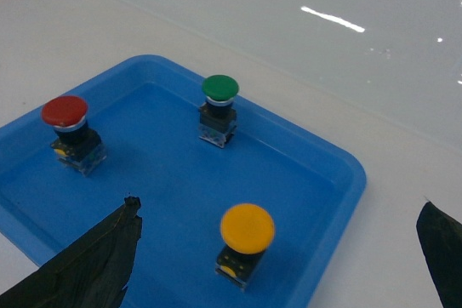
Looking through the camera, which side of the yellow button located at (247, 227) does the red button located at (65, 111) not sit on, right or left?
right
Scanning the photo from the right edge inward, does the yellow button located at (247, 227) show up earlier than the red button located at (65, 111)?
yes
